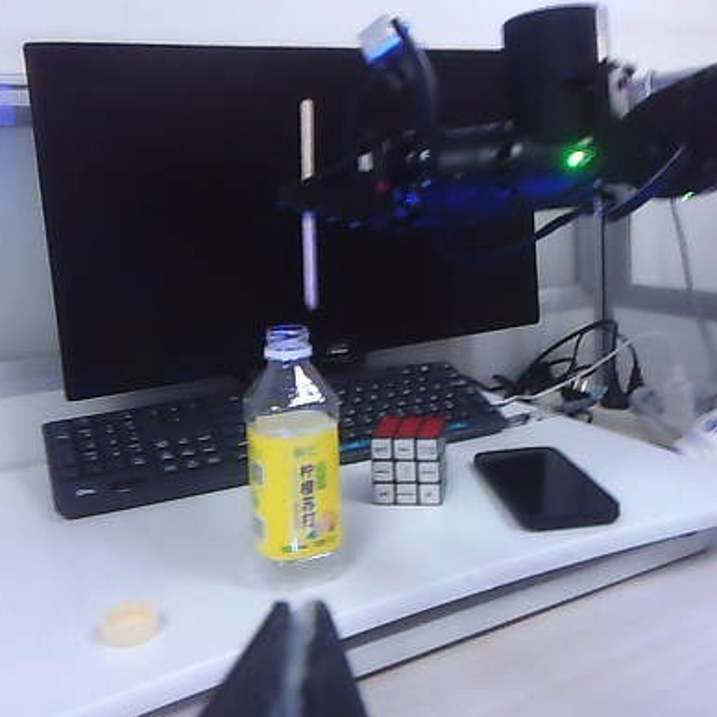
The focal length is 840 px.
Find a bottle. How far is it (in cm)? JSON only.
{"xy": [291, 405], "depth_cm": 55.6}
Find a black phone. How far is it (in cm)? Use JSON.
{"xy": [549, 494], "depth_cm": 68.2}
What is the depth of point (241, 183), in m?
0.849
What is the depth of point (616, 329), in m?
1.126
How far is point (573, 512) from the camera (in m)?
0.643
